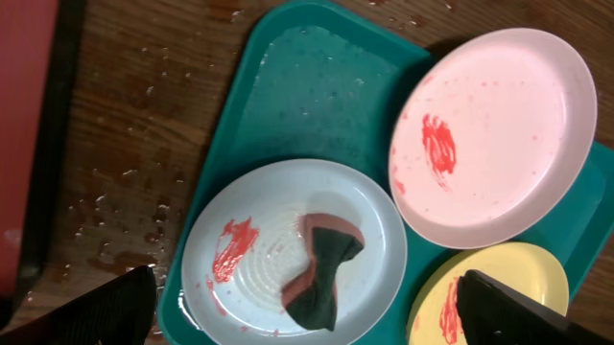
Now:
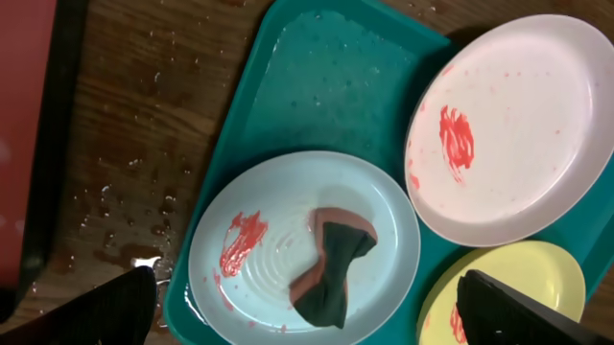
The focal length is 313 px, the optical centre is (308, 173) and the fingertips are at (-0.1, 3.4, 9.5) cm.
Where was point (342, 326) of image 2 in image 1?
[333, 329]
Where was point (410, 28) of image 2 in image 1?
[391, 41]
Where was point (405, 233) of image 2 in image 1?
[392, 237]
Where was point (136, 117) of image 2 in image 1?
[130, 129]
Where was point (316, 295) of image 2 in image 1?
[307, 299]
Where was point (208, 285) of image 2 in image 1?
[201, 291]
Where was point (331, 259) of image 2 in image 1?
[320, 263]
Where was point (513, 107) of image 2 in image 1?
[492, 115]
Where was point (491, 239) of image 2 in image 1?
[476, 241]
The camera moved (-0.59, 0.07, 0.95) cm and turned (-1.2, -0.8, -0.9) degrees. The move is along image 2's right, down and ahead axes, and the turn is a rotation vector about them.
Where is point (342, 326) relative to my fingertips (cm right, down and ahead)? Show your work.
Same point in image 1: (333, 329)
Lens distortion: small
With the camera's turn undone = (333, 329) rotated by (1.2, 0.8, 0.9) degrees = (335, 321)
Shift in x = 335 − 342 = -7 px, too small to triangulate
Depth by eye ≈ 26.2 cm
Right of the camera = (x − centre x) × depth / focal length = (342 − 308) × 26.2 / 313 = 2.8 cm
Down from the camera = (y − centre y) × depth / focal length = (326 − 173) × 26.2 / 313 = 12.8 cm
Offset = (right, down, depth) − fingertips = (2.8, 12.8, 26.2) − (-0.1, 3.4, 9.5) = (2.9, 9.4, 16.7) cm
Between the fingers? no
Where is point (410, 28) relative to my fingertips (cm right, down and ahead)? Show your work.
Same point in image 1: (391, 41)
Lens distortion: small, but the parallax is too slight for a reliable depth
Depth by eye ≈ 22.3 cm
Right of the camera ≈ 7.3 cm
Down from the camera ≈ -10.5 cm
Offset = (right, down, depth) − fingertips = (7.3, -10.5, 22.3) − (-0.1, 3.4, 9.5) = (7.4, -13.9, 12.8) cm
Between the fingers? no
